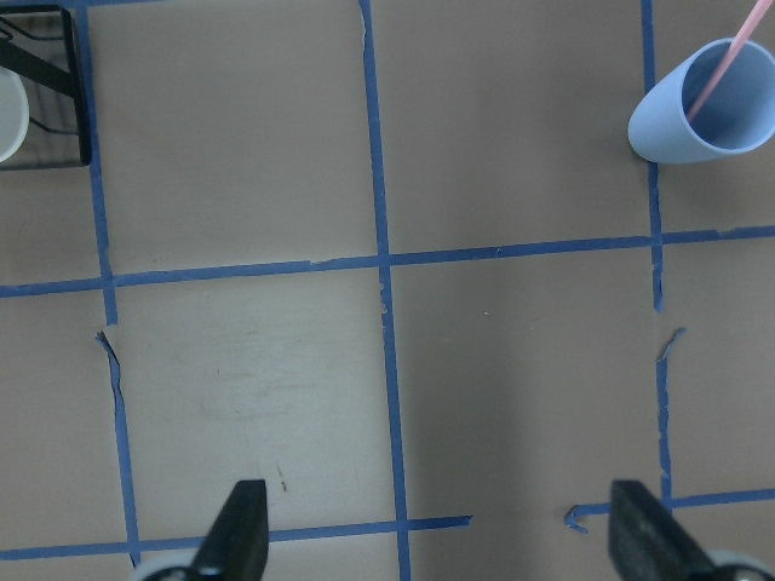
Query: Break down the path from the hand to the cup at [702, 110] into its three gripper-frame parts. No need to be exact.
Result: Right: 244 millimetres; up: 173 millimetres; forward: 328 millimetres.
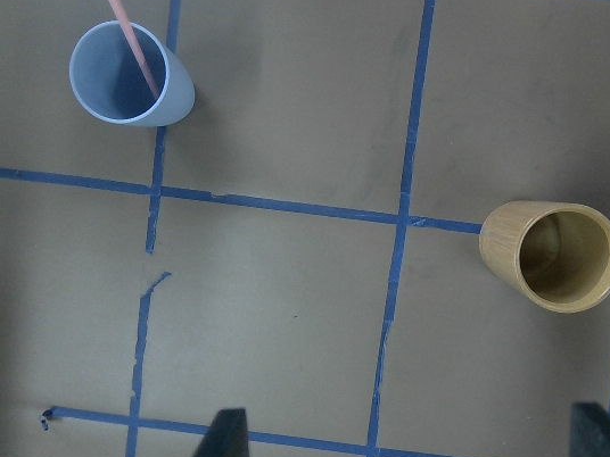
Query: Break down the path from the hand to the cup at [129, 73] into its three gripper-frame parts. No need to be exact.
Result: Left: 230 millimetres; up: 161 millimetres; forward: 342 millimetres.
